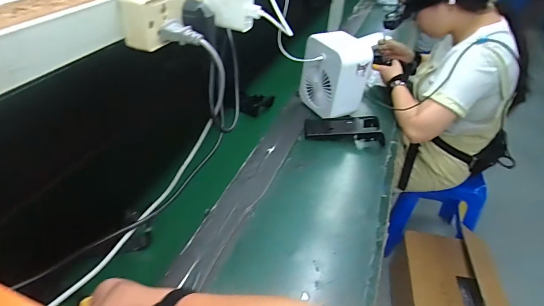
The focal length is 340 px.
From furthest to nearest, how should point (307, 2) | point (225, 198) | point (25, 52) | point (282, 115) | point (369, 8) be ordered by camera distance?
point (369, 8) → point (307, 2) → point (282, 115) → point (225, 198) → point (25, 52)

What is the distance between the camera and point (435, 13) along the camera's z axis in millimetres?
1169

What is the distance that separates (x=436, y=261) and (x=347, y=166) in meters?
0.681

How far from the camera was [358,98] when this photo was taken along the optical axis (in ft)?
3.383

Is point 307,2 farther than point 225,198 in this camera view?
Yes

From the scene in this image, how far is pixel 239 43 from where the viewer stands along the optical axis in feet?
3.412

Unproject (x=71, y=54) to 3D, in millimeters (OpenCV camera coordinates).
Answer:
(-178, -88, 304)

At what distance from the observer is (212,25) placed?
39.9cm

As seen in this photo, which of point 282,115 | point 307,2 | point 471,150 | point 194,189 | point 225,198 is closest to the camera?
point 225,198

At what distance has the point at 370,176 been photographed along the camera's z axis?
86.2 centimetres

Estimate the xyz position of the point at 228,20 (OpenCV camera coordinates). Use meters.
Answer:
(-0.054, -0.161, 0.419)

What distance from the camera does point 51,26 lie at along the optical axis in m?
0.280

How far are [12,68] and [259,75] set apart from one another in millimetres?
845

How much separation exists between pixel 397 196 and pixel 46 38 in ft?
4.701

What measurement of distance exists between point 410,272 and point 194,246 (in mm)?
952

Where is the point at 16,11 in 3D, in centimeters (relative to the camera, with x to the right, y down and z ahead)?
(-18.9, -10.5, 25.4)

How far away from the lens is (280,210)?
716 mm

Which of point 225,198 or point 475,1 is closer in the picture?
point 225,198

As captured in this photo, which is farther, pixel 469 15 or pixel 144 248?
pixel 469 15

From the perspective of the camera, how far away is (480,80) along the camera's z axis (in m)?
0.926

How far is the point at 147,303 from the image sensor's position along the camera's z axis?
40.1cm

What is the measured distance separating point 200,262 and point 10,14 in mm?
465

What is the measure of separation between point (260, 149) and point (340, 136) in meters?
0.238
